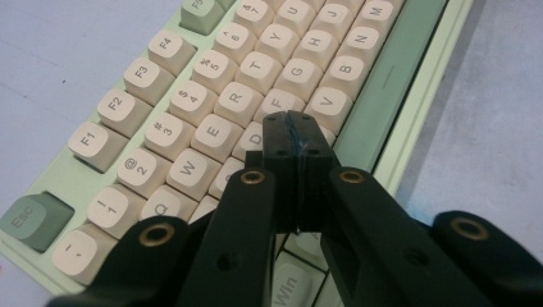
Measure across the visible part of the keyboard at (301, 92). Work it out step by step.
Actual span ~ 20.1 cm
Opposite edges: (41, 174), (454, 45)
Span in the image = sqrt((454 - 41)**2 + (174 - 45)**2) = 433 px
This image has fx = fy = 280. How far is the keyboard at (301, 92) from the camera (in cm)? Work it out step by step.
Depth = focal length * actual span / span in the image = 280 * 20.1 / 433 = 13.0 cm
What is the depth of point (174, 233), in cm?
6.3
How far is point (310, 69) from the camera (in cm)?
12.5
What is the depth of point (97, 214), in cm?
10.7
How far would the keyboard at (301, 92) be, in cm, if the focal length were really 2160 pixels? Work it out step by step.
Depth = focal length * actual span / span in the image = 2160 * 20.1 / 433 = 100.3 cm
